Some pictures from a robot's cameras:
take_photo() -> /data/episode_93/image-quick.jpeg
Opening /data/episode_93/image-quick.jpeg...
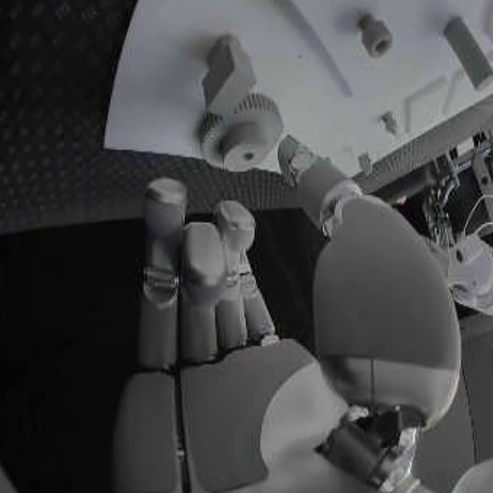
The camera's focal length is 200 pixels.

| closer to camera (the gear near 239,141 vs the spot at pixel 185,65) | The spot at pixel 185,65 |
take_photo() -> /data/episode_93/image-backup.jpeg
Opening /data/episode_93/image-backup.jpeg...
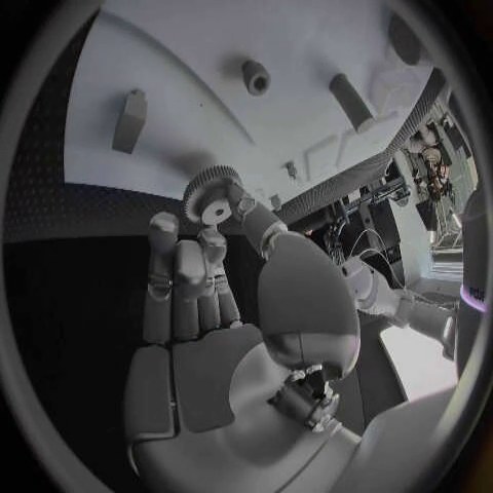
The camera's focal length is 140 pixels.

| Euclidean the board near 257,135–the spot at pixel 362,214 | 1.178 m |
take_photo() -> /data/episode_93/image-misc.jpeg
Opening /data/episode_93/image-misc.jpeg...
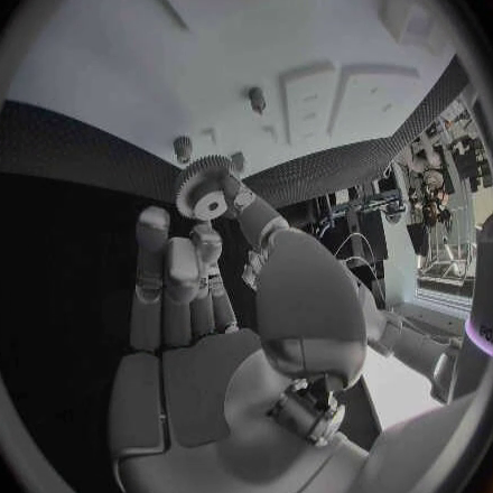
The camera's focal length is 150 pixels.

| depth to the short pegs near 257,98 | 0.111 m |
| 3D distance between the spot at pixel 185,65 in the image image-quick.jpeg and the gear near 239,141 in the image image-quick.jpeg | 0.049 m |
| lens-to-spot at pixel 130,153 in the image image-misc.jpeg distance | 0.136 m |
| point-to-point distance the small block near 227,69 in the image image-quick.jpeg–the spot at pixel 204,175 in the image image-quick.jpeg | 0.126 m |
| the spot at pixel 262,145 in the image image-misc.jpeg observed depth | 0.202 m |
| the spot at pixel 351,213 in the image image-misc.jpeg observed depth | 0.922 m |
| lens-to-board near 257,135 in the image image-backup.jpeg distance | 0.104 m |
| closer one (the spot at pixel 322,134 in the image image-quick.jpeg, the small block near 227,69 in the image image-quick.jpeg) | The small block near 227,69 in the image image-quick.jpeg |
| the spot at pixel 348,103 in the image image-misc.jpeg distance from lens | 0.125 m |
